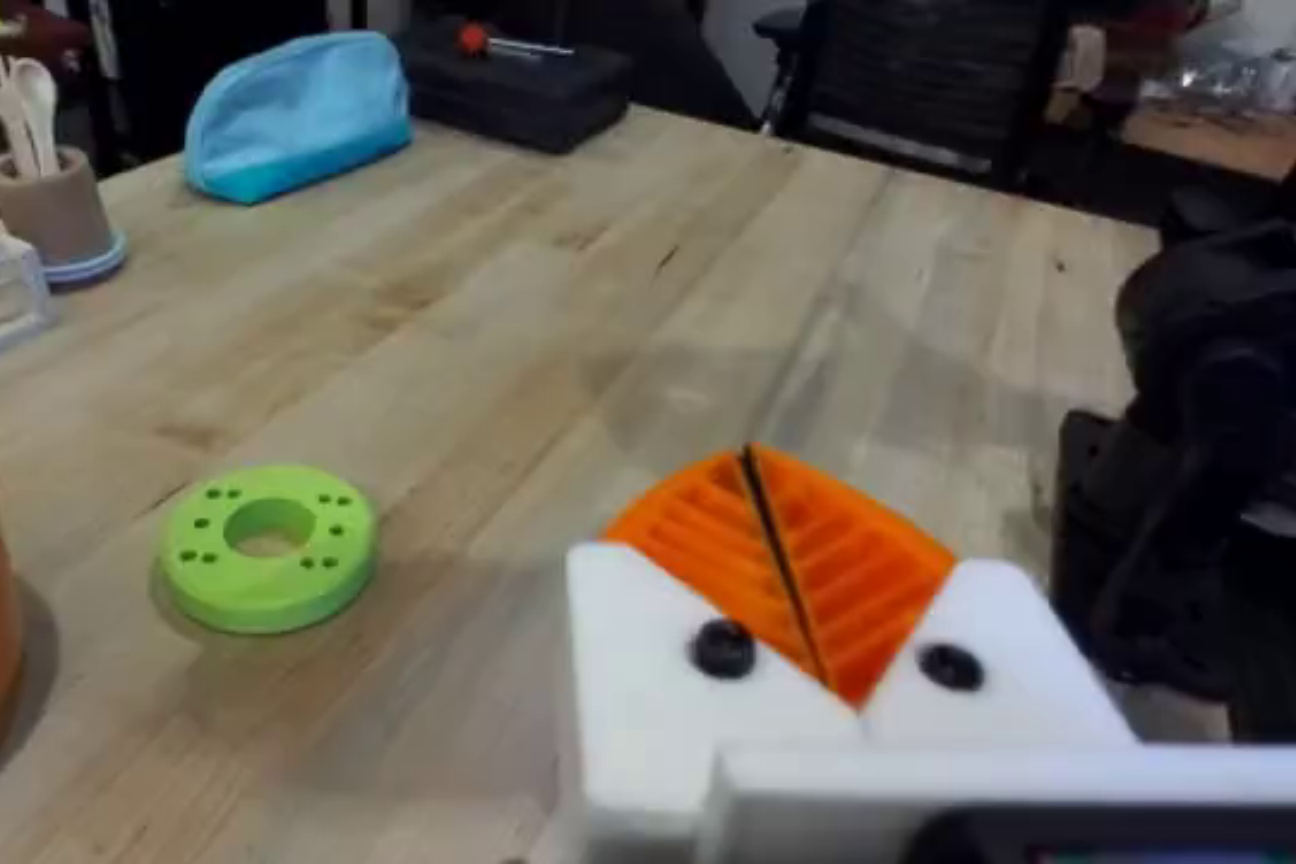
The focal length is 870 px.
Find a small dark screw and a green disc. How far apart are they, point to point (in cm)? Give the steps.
Small dark screw: pixel (730, 656), depth ~ 11.2 cm
Green disc: pixel (250, 589), depth ~ 34.5 cm
Offset in the image plane ~ 13.8 cm
Depth offset = 34.5 - 11.2 = 23.3 cm
Distance = sqrt(offset in the image plane**2 + depth offset**2) = sqrt(13.8**2 + 23.3**2) = 27.1 cm
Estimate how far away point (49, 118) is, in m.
0.54
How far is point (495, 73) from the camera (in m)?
0.80
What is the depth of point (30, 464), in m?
0.42
